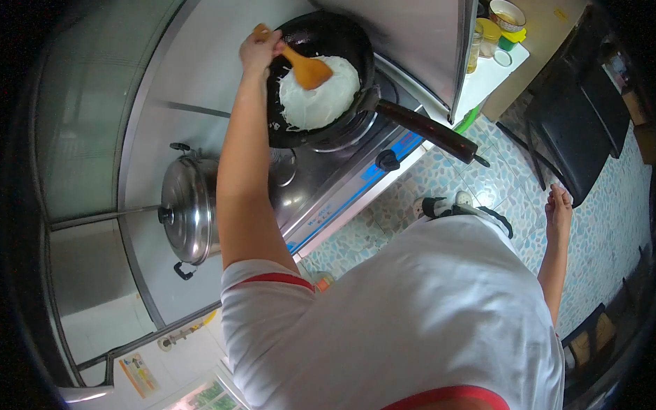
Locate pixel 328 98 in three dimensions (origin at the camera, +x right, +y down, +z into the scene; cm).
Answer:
(-0.1, -23.3, 43.5)

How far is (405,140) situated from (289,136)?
0.861 feet

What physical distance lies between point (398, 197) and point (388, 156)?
88.9 centimetres

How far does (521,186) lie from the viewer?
2.828ft

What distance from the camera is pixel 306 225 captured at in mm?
572

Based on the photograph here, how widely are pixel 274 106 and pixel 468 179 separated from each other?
1.091m

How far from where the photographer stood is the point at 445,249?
0.783 ft

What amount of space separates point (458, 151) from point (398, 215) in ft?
3.511

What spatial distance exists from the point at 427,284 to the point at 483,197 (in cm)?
113.9

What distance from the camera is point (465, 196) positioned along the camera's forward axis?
104.1 centimetres

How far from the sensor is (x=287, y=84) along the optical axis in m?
0.474

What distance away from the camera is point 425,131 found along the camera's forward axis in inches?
10.50

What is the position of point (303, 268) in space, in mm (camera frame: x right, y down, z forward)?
(-188, 484, 1594)

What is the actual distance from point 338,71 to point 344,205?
0.328 meters

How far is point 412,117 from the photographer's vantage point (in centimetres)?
27.5

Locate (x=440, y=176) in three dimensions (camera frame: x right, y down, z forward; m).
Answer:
(0.643, -0.168, 1.120)

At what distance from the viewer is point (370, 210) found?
136.6cm

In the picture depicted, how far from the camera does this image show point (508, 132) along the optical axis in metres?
0.868
